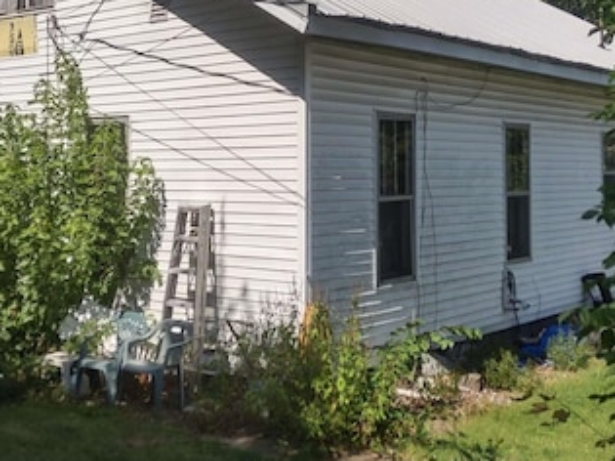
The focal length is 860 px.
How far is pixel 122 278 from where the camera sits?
9562mm

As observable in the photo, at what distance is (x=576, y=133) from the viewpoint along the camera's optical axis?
13.2 m

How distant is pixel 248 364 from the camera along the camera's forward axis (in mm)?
7966

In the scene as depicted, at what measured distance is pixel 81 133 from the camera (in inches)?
373

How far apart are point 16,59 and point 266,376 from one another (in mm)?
5823

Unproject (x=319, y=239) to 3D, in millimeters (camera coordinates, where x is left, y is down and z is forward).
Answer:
(-116, 79, 8514)

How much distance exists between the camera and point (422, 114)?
32.2 ft

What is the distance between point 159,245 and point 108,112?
1739mm

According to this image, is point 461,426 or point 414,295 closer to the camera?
point 461,426

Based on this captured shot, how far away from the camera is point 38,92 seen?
9776mm

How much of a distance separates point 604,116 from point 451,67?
22.7ft

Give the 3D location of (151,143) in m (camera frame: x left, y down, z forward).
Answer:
(1.76, -0.98, 9.60)

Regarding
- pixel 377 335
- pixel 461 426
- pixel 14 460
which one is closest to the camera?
pixel 14 460

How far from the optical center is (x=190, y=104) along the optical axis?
9219mm

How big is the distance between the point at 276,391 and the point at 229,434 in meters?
0.61

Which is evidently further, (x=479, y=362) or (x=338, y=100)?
(x=479, y=362)

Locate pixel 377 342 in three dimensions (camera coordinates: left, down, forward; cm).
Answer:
(-75, 118, 926)

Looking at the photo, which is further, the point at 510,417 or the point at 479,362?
the point at 479,362

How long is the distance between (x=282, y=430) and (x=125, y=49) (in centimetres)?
478

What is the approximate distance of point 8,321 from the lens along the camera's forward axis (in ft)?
30.0

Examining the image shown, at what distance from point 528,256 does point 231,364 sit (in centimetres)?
526

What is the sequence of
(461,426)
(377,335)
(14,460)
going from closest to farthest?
(14,460) → (461,426) → (377,335)

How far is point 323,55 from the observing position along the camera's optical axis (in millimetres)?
8374
